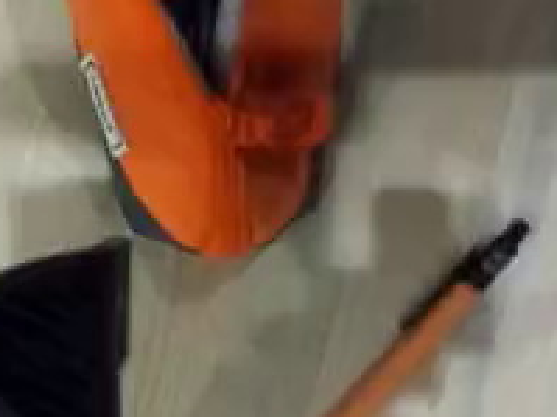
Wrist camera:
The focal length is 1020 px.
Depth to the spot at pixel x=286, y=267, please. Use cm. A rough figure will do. 42cm.
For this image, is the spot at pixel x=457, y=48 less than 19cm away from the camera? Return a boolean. False
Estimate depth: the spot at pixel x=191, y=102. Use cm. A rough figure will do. 32cm.
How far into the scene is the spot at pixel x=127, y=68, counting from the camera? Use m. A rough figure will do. 0.33m.
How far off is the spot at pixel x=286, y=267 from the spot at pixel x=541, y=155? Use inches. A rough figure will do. 4in.
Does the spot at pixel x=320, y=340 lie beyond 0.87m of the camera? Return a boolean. False
